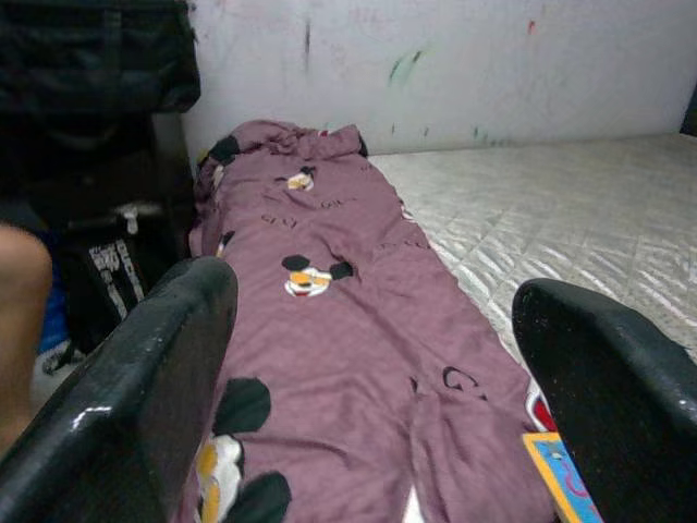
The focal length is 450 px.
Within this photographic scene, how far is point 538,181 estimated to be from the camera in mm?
1268

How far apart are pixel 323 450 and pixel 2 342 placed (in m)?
0.62

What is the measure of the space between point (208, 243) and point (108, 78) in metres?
0.43

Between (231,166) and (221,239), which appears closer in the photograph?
(221,239)

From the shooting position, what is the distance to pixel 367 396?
537 mm

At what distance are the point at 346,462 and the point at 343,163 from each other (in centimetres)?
96.1

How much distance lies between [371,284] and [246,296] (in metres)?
0.21

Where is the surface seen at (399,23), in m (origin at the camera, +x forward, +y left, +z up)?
(1.329, -0.144, 0.714)

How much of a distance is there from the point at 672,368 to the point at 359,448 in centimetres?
44.8

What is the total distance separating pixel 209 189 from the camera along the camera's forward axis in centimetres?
129.3

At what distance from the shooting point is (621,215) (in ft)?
3.48

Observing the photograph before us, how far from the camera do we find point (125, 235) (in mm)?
1090

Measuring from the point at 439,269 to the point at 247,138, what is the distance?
0.79m

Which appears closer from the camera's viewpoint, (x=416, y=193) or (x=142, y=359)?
(x=142, y=359)

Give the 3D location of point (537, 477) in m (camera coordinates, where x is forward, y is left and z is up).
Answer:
(0.429, -0.182, -0.213)

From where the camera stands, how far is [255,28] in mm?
1250

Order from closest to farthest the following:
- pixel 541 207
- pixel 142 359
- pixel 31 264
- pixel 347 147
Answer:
pixel 142 359
pixel 31 264
pixel 541 207
pixel 347 147

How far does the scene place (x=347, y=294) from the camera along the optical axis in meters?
0.74

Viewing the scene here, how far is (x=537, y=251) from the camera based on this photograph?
35.47 inches

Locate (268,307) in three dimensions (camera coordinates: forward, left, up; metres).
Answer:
(0.714, 0.134, -0.078)

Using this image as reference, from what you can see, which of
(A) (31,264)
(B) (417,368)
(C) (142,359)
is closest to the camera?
(C) (142,359)

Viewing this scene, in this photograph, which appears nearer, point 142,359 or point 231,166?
point 142,359

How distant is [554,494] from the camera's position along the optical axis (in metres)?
0.42
